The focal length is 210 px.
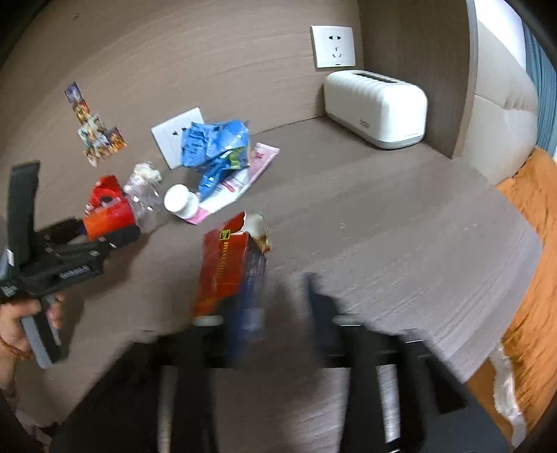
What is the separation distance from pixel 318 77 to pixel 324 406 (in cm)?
44.2

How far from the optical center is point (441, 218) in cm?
17.6

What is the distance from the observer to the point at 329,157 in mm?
272

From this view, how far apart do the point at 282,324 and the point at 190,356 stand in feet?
0.32

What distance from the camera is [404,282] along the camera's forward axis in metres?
0.15

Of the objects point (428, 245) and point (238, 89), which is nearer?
point (428, 245)

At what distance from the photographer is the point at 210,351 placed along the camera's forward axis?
69 millimetres

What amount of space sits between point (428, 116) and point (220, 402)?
1.397 feet

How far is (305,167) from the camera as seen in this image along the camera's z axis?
0.866 ft

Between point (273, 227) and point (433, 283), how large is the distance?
0.517 ft

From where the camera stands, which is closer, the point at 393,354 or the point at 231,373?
the point at 393,354

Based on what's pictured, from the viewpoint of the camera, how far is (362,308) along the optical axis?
0.14 meters

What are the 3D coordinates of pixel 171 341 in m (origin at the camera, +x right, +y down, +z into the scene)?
(-0.045, 0.048, 0.073)

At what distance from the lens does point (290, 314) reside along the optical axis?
15.0 cm

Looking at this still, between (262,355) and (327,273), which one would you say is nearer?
(262,355)

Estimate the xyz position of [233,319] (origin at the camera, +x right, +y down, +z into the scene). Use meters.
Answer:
(-0.019, 0.039, 0.084)

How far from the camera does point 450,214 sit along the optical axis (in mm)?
176

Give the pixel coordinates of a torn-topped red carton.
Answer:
[226,265]
